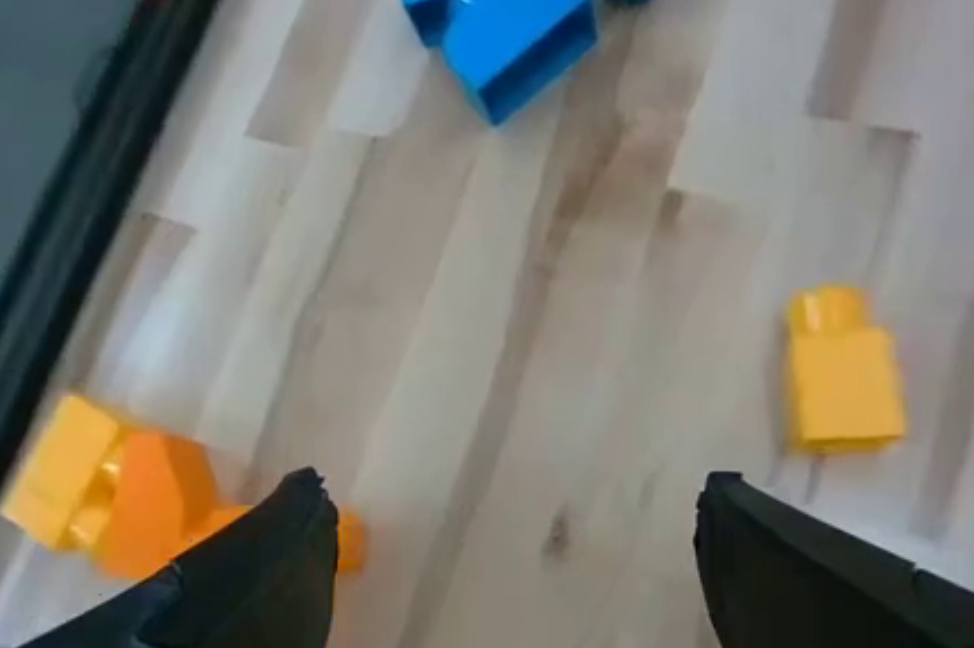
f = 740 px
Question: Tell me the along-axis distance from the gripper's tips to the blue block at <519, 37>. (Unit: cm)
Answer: 25.0 cm.

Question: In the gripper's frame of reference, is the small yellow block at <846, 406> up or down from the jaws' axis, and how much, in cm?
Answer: 3.7 cm down.

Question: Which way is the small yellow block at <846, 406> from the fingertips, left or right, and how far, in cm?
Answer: 12.1 cm to the right.

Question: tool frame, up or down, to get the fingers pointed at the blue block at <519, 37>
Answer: Up.

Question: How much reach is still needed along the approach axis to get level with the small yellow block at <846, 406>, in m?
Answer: 0.130 m.

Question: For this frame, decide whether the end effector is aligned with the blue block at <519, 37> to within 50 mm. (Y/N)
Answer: N.

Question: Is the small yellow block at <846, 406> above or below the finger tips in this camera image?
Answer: Above.

